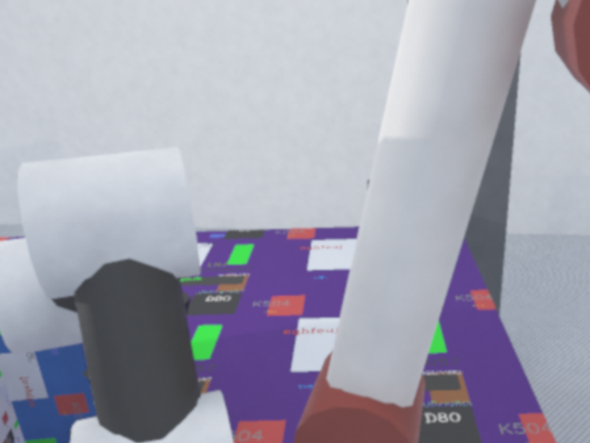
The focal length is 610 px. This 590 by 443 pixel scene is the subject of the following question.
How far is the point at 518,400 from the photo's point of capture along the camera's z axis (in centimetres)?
73.1

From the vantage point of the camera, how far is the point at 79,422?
42.9 cm

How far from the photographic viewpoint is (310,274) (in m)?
1.139

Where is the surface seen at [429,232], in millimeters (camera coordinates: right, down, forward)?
(90, 7, 407)

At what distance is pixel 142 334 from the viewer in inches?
16.10

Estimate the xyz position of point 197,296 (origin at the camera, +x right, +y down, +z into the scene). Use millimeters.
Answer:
(-168, 132, 1085)

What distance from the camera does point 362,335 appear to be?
1.478 ft

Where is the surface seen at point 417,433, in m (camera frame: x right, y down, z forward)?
(0.100, 0.173, 0.480)

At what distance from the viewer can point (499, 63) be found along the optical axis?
14.52 inches

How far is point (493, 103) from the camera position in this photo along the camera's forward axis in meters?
0.380

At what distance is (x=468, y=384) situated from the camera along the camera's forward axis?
771 millimetres

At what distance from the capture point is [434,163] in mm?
390
